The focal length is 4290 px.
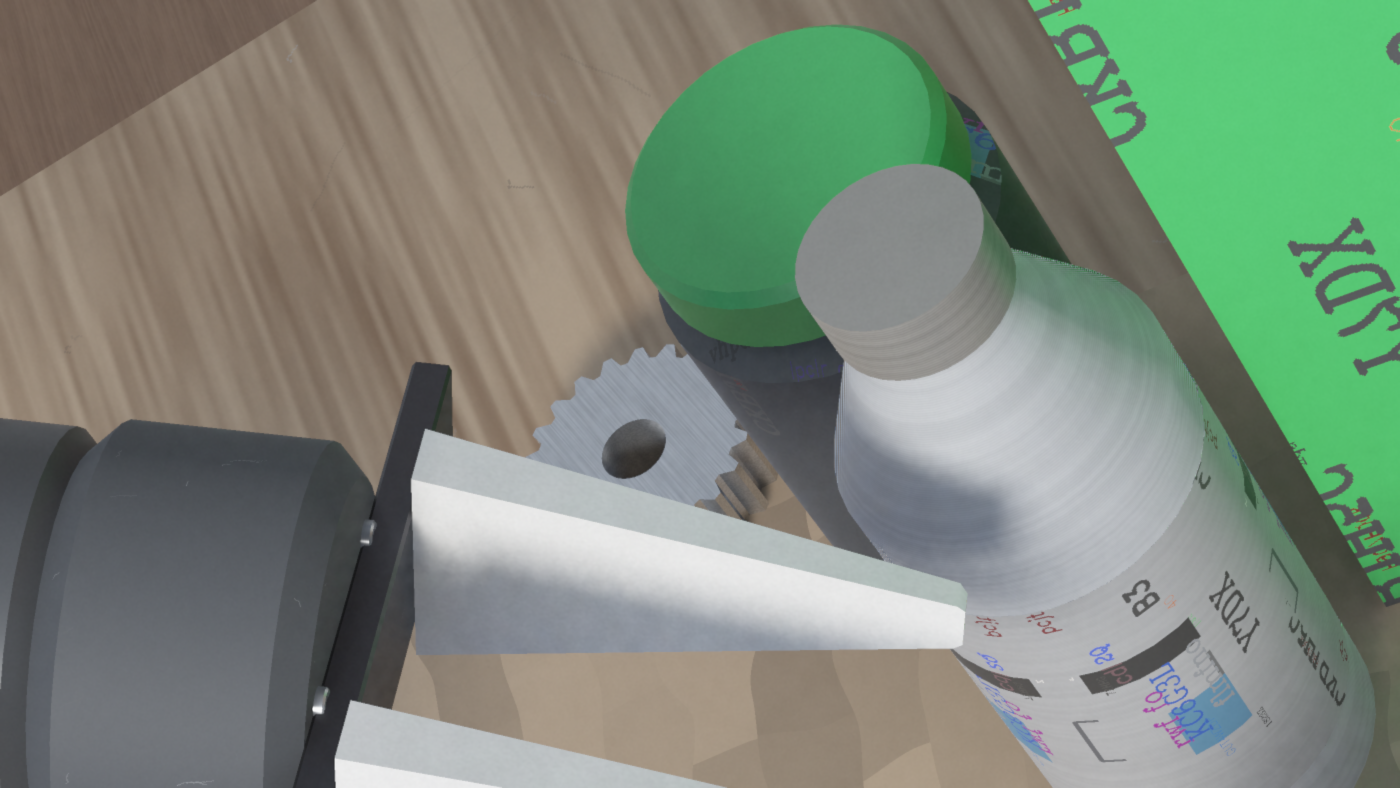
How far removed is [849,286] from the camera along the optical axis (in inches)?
24.74

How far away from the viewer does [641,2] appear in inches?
35.47

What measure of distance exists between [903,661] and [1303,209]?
0.153 metres

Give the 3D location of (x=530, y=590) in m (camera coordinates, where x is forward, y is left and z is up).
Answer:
(0.619, 0.024, -0.028)

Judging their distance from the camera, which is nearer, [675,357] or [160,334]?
[675,357]

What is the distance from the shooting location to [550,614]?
24.47 inches

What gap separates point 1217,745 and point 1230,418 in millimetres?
99

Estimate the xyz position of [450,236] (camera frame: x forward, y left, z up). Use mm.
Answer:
(886, 52, 33)

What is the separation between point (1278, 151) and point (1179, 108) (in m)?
0.019

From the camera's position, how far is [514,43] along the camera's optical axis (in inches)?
35.85

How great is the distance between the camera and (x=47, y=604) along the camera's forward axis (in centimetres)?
57.7

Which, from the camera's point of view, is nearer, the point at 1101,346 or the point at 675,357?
the point at 1101,346

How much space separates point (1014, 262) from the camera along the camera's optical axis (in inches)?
24.97

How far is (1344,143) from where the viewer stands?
64.2cm

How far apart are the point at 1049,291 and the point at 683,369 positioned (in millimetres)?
183

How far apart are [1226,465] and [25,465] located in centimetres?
19.2

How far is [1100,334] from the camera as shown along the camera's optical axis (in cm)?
64.5

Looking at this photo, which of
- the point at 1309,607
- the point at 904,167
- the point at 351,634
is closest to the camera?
the point at 351,634

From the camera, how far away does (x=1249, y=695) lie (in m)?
0.686

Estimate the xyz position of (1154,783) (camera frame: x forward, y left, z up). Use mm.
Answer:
(695, -74, -63)

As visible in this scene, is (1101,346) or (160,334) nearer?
(1101,346)

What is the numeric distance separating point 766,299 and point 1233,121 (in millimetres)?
95

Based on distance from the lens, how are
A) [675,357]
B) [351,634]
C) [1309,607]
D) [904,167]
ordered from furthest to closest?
[675,357] > [1309,607] > [904,167] > [351,634]
